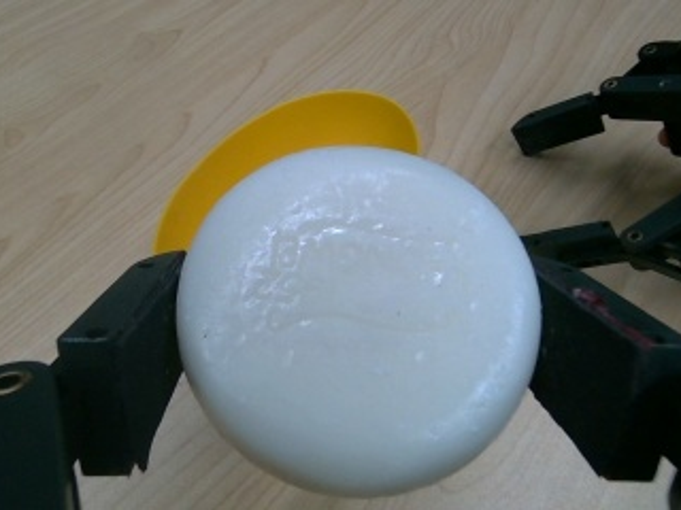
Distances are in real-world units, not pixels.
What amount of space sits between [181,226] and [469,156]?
0.166 meters

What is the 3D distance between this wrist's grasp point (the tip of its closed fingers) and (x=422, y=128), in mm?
184

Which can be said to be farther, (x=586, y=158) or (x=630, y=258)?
(x=586, y=158)

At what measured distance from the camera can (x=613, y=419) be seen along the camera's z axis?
0.073 meters

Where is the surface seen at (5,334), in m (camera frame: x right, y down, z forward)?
(-0.148, 0.035, 0.192)

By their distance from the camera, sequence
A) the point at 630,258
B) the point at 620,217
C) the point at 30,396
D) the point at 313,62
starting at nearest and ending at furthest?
the point at 30,396 < the point at 630,258 < the point at 620,217 < the point at 313,62

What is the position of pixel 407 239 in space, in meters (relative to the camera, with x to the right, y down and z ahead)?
(0.011, -0.003, 0.081)

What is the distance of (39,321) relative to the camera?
0.643 feet

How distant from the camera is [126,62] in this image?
0.912ft

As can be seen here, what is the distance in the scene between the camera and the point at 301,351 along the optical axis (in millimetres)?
73

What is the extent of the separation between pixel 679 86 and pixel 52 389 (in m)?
0.254

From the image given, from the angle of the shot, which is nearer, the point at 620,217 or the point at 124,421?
the point at 124,421

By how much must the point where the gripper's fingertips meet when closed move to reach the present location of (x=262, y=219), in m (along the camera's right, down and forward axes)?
(-0.014, -0.014, -0.033)

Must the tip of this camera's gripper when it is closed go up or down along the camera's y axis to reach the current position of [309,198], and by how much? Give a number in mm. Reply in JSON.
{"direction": "up", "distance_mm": 18}

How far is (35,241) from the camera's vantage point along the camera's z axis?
21.4 centimetres

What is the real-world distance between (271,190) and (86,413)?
0.154ft

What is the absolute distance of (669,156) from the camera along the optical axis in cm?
27.6

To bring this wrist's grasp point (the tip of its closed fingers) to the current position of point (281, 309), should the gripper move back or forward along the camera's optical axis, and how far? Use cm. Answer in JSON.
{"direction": "back", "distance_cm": 3.8}

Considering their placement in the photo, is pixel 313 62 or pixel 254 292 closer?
pixel 254 292

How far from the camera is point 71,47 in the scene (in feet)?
0.921

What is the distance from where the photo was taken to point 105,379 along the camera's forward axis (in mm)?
63

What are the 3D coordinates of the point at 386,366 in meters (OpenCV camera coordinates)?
(0.007, 0.017, 0.073)

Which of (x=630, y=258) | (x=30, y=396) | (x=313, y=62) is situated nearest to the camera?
(x=30, y=396)

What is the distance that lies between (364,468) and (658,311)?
8.42 inches

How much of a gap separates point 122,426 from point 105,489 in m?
0.134

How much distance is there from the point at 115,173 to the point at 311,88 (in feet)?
0.411

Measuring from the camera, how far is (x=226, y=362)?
0.073 meters
